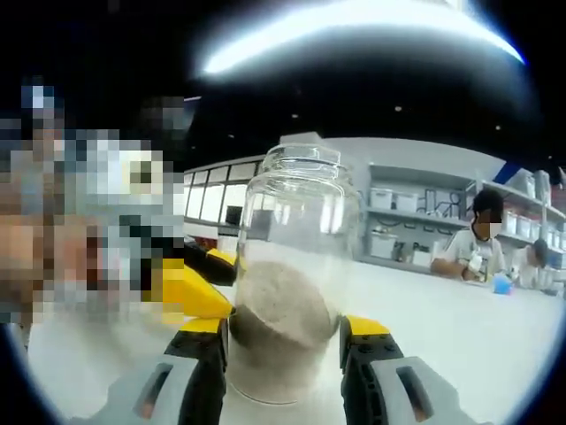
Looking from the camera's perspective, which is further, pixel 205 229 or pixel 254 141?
pixel 254 141

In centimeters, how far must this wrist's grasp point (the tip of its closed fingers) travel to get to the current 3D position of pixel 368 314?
22.8

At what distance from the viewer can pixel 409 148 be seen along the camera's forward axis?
2.175m

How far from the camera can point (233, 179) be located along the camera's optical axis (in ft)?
15.354

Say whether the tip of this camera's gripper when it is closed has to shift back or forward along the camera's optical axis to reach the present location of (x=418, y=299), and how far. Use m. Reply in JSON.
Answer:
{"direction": "forward", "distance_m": 0.243}

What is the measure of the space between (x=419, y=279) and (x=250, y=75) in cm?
265.0

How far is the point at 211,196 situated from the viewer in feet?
16.562

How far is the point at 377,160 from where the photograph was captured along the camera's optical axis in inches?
96.72

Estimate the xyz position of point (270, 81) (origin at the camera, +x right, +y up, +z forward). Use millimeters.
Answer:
(-167, 1894, 1880)

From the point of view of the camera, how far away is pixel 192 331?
0.079 meters

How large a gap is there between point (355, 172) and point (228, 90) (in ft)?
7.436

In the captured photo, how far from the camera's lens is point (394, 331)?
0.214m

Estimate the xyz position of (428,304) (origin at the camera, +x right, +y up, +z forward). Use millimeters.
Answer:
(357, -185, 333)

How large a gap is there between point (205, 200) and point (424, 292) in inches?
218.64

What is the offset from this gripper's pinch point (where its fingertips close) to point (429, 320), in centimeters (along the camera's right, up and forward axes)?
(26.0, -11.5, 11.1)

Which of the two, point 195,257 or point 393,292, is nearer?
point 195,257

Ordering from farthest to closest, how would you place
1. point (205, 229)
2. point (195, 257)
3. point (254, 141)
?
1. point (254, 141)
2. point (205, 229)
3. point (195, 257)

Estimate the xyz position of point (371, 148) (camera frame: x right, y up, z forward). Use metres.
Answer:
(1.375, 1.247, 2.495)

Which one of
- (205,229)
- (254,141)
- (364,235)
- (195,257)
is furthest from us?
(254,141)

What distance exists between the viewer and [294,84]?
1.876m

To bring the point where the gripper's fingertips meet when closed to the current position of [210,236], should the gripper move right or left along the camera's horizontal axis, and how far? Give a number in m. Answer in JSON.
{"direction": "left", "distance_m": 0.259}

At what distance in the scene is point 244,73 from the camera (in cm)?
172.8

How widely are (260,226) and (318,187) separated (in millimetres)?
35

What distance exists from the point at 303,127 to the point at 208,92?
1679 millimetres

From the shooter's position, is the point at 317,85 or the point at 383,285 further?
the point at 317,85

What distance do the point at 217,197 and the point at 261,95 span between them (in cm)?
331.7

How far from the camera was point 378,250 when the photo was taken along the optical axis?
6.248 ft
